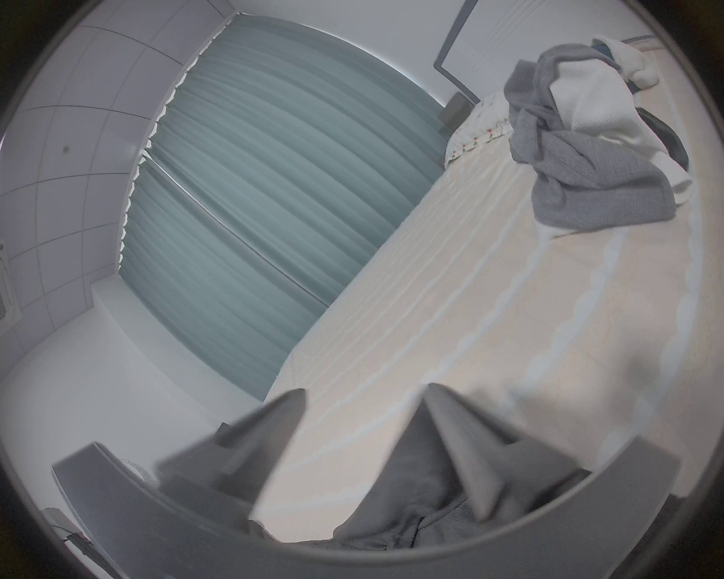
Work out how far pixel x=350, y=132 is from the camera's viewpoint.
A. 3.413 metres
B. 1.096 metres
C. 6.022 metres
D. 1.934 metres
B

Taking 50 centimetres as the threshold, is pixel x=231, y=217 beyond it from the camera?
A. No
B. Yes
B

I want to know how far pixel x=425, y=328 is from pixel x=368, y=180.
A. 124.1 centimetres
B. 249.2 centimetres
A

